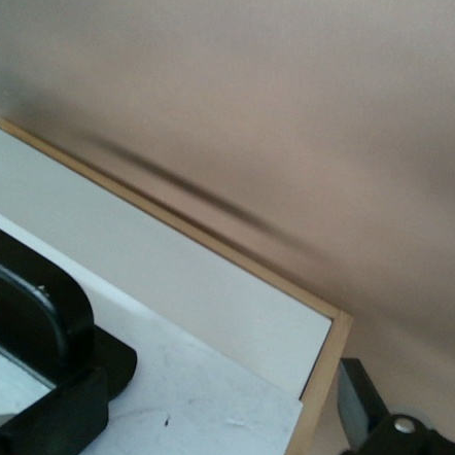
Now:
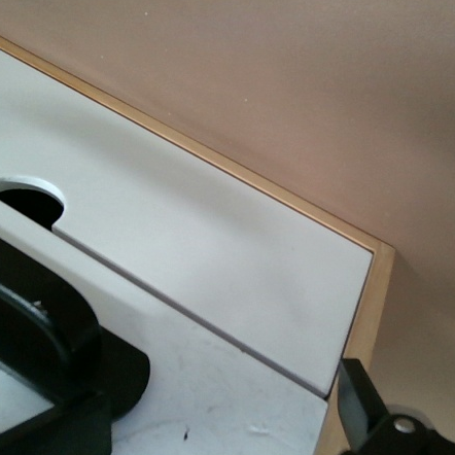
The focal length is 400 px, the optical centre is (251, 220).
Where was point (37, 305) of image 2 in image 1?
moved
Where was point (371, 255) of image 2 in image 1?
[330, 322]
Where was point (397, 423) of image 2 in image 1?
on the gripper
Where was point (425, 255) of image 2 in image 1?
[378, 323]
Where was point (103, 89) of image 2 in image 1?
[109, 176]
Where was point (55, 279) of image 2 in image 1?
moved
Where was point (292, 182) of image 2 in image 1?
[264, 258]
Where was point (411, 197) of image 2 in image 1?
[361, 272]
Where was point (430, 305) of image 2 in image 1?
[387, 367]
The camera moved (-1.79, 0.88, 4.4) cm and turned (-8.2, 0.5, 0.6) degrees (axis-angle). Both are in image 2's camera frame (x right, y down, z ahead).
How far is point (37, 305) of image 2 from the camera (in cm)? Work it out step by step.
In image 1: it moved, so can't triangulate
Depth ≈ 11.6 cm
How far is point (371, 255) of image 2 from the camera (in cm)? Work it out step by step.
In image 1: (330, 322)
Lens distortion: small
Without the rotation = (330, 322) rotated by (8.2, -0.5, -0.6) degrees = (325, 262)
Disparity in x = 325 - 371 = -46 px
Pixels from centre = 325 - 251 = 74 px
Depth = (focal length * move right - pixels from centre * move ahead) / disparity = (400 * (-1.79) - 74 * 4.4) / (-46) = (-716 - 325.6) / (-46) = -1041.6 / (-46) = 22.6 cm
